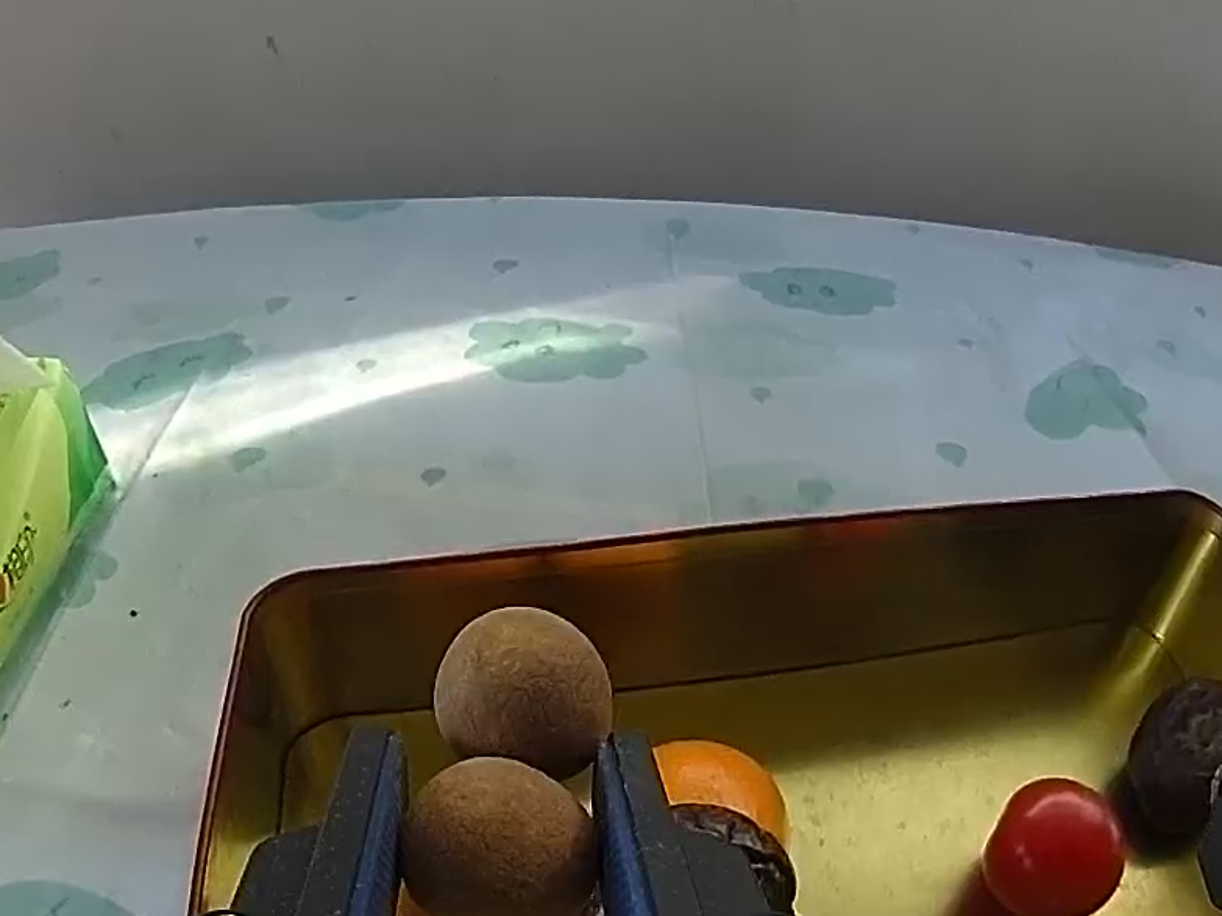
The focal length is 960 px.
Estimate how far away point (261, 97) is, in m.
0.578
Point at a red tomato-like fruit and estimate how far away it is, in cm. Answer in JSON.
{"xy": [1057, 840], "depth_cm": 15.7}
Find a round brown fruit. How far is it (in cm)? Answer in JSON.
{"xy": [520, 678], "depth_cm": 12.0}
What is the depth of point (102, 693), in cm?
23.2
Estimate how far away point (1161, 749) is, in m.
0.177
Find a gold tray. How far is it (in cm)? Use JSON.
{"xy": [910, 663], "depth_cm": 22.5}
